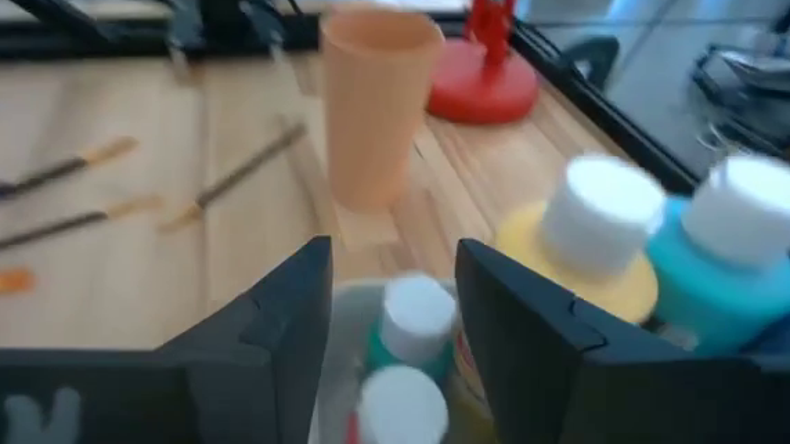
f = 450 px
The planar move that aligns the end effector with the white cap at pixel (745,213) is 9.7 cm right and 0.8 cm up.
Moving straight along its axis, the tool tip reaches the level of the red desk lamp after 35.4 cm.
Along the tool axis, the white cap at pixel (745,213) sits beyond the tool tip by 1.9 cm.
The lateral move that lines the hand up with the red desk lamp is 11.1 cm right.
